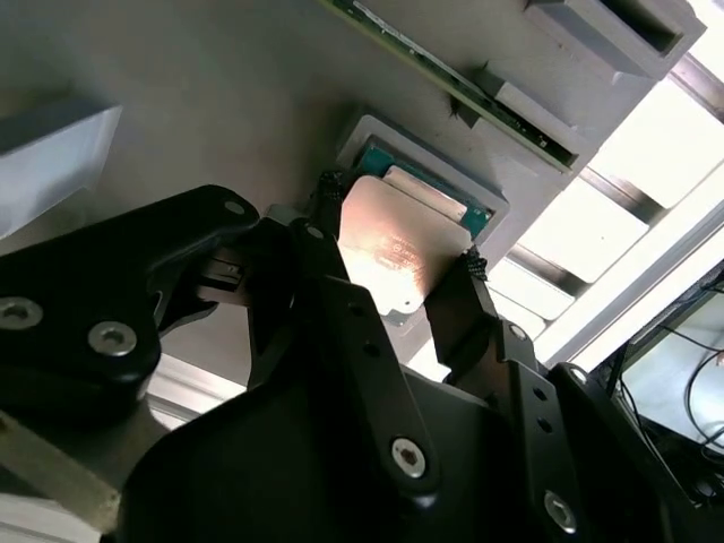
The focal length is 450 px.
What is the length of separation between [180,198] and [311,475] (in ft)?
0.221

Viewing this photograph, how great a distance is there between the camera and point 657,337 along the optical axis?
1125mm

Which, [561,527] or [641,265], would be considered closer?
[561,527]

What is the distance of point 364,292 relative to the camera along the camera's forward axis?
0.095 metres

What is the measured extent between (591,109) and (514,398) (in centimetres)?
10.4

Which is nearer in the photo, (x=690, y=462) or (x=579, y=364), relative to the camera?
(x=579, y=364)

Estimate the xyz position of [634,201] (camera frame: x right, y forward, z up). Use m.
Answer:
(0.104, 0.169, 0.026)

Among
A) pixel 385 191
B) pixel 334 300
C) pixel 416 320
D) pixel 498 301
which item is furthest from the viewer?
pixel 498 301

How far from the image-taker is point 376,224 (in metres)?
0.141

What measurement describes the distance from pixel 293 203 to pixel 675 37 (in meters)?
0.119

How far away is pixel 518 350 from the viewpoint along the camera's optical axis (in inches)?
4.30

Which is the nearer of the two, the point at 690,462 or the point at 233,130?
the point at 233,130

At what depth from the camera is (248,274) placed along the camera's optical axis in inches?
4.27

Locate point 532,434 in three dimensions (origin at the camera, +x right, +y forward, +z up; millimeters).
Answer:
(30, 78, -29)

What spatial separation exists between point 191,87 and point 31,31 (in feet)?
0.158

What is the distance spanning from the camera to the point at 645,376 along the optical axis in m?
1.197

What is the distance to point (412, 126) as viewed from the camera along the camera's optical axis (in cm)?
14.6

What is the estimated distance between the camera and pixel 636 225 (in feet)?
0.567

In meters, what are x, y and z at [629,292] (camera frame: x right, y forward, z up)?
(0.114, 0.189, -0.010)

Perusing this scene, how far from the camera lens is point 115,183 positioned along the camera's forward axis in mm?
158

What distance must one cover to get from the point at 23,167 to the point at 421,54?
0.354ft

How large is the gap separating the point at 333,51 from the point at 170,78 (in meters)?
0.052

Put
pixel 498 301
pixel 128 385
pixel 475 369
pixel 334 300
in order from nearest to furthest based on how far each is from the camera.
pixel 128 385
pixel 334 300
pixel 475 369
pixel 498 301
